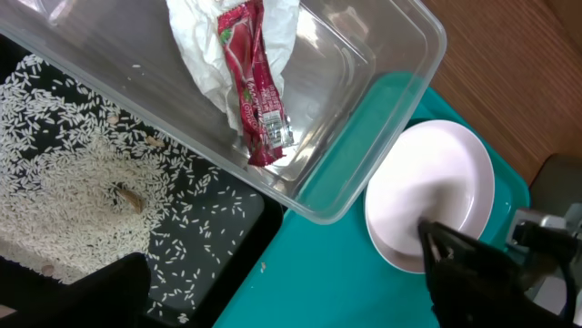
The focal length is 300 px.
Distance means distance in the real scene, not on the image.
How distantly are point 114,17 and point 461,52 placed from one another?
0.383m

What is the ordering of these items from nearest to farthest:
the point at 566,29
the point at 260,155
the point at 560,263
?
the point at 260,155
the point at 560,263
the point at 566,29

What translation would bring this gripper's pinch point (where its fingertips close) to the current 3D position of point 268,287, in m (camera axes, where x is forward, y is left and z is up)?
(0.232, 0.026, -0.102)

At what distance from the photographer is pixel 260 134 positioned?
241 millimetres

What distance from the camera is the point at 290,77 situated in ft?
0.990

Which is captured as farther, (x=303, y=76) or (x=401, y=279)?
(x=401, y=279)

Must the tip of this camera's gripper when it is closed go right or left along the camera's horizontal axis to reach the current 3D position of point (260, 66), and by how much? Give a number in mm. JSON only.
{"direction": "left", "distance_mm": 27}

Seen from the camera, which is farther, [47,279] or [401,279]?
[401,279]

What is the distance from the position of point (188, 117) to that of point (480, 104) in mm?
362

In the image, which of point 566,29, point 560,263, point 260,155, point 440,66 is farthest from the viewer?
point 566,29

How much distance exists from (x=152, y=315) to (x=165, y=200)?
0.120 m

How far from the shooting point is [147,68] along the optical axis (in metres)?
0.265

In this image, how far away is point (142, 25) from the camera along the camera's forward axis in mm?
260

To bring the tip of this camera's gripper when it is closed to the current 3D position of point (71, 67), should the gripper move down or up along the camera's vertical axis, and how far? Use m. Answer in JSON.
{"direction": "up", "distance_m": 0.093}

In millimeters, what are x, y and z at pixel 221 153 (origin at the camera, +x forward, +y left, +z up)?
(279, 67, 11)

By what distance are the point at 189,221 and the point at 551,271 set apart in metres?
0.343

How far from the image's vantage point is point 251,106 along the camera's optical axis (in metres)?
0.244

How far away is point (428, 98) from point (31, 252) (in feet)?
1.414

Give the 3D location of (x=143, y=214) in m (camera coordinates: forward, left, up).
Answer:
(0.280, 0.143, -0.047)

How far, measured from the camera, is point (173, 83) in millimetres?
273

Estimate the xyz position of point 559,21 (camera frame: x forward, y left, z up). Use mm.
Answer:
(404, -368, 197)

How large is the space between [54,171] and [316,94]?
0.254 m

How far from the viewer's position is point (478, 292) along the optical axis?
0.073 metres

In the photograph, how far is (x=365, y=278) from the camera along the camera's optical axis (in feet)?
1.183

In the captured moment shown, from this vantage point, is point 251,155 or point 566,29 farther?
point 566,29

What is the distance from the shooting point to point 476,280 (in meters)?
0.075

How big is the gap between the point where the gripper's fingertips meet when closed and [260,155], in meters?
0.149
